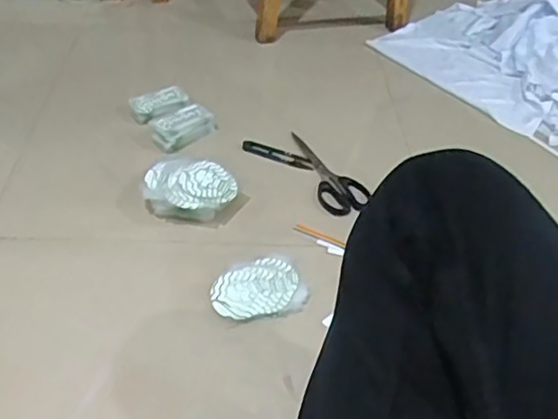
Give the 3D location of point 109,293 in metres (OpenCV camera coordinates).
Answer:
(-0.197, 0.098, 0.688)

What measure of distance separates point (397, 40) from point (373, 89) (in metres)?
0.17

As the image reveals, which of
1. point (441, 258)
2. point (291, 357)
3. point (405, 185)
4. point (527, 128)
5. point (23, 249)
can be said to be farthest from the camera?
point (527, 128)

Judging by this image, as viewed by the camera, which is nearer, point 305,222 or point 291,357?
point 291,357

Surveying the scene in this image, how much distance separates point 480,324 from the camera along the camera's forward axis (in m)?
0.41

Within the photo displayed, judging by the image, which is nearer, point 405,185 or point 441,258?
point 441,258

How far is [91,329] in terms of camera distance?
650 mm

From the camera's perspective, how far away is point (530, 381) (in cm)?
40.1

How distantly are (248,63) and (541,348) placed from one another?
870 mm

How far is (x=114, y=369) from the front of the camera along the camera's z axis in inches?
24.29

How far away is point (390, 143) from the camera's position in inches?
41.47

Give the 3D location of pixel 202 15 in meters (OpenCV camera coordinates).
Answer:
(-0.158, -0.403, 1.228)

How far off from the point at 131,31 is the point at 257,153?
51.9 cm

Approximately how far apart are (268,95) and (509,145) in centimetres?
44.1

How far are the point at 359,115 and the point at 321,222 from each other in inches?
13.46

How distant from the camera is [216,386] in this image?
2.015 feet

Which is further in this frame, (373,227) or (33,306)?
(33,306)

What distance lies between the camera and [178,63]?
119.9 cm

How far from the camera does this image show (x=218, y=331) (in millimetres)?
661

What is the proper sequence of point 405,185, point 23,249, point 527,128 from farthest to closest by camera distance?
point 527,128, point 23,249, point 405,185

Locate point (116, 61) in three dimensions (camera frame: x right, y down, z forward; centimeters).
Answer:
(-33.5, -30.5, 121.8)

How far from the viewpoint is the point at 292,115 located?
1.11m

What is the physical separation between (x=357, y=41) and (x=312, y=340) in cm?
71.9
